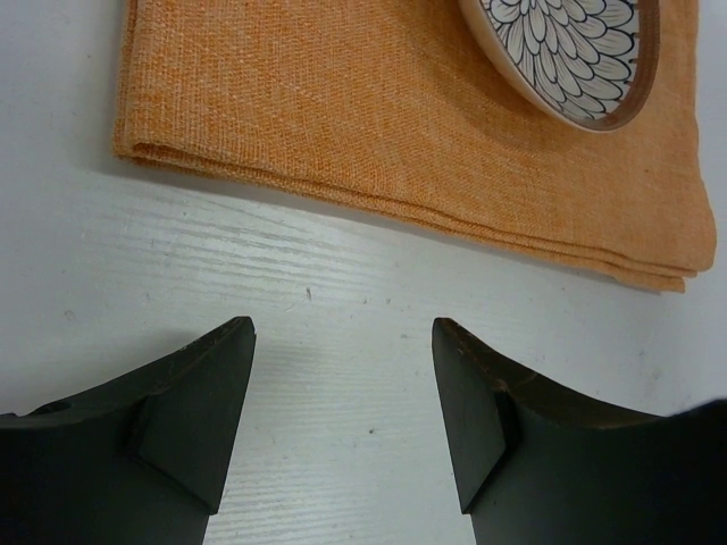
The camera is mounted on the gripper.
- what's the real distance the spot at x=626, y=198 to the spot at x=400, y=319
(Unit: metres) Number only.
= 0.209
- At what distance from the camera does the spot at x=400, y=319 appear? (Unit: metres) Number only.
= 0.223
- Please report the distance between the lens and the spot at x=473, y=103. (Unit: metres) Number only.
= 0.249
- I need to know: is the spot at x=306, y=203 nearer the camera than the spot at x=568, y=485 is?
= No
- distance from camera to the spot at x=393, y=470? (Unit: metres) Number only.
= 0.216
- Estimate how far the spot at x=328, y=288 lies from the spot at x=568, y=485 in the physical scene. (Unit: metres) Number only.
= 0.152
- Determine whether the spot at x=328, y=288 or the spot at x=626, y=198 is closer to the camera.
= spot at x=328, y=288
